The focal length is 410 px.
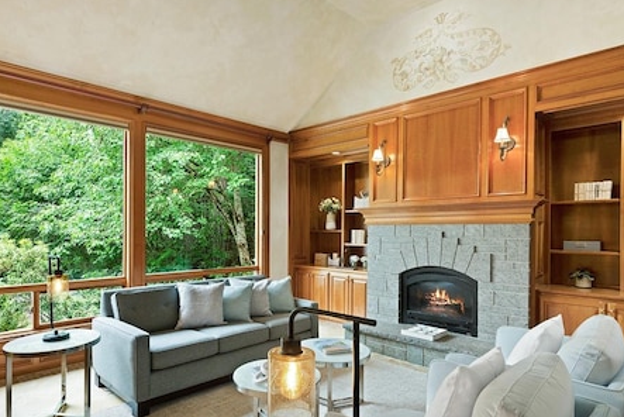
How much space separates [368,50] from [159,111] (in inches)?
105

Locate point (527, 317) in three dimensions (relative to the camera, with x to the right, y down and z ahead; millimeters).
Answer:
(2008, 1030, 3904)

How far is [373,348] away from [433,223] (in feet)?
5.03

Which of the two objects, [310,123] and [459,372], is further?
[310,123]

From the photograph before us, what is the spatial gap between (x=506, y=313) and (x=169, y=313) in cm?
322

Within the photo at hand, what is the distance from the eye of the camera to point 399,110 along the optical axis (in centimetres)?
499

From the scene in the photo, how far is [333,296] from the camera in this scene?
5912mm

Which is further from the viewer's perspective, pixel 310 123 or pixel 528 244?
pixel 310 123

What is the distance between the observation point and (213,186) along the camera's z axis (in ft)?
19.2

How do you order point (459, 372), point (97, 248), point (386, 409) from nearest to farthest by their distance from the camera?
point (459, 372)
point (386, 409)
point (97, 248)

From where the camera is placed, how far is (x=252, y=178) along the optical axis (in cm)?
608

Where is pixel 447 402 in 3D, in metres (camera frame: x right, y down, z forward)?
(0.46, 0.67, 1.41)

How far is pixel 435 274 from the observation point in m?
4.66

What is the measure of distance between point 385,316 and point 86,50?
14.2 ft

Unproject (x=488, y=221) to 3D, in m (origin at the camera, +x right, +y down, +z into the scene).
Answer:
(1.77, 0.14, 4.22)

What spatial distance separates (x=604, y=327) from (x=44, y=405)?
3763 mm

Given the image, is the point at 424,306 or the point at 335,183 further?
the point at 335,183

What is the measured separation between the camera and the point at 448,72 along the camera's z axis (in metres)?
4.53

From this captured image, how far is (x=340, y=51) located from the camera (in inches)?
208

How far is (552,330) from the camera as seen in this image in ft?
7.07

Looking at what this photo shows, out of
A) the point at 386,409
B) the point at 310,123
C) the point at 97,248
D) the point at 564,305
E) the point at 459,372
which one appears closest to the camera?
the point at 459,372

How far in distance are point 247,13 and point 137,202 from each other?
7.71 ft

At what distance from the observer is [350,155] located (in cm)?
613
